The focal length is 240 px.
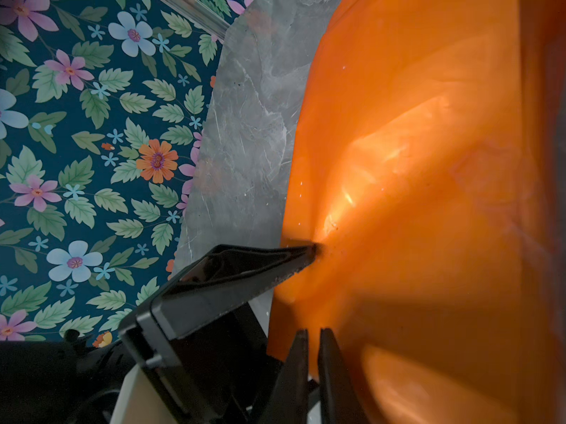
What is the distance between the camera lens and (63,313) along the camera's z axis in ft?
1.992

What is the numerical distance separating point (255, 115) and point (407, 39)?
34.8 cm

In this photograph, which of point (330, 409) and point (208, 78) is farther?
point (208, 78)

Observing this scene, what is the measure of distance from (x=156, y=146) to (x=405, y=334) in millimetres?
715

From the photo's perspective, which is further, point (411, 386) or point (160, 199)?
point (160, 199)

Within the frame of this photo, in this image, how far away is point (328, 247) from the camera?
0.423ft

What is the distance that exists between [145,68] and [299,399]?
75.8 cm

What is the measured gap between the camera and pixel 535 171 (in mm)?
62

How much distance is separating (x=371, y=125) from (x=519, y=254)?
71 millimetres

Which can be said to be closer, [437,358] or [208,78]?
[437,358]

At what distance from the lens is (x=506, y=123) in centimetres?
6.5

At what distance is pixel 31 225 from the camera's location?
562 millimetres

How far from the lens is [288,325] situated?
140 mm

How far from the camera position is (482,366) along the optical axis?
60 millimetres

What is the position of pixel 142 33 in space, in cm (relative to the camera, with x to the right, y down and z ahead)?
(-33.7, -40.8, 61.2)

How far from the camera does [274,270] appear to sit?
12.9 centimetres

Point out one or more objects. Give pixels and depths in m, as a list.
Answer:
- paper [434, 184]: 0.083 m

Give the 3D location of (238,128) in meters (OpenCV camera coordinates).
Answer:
(-0.079, -0.150, 0.458)
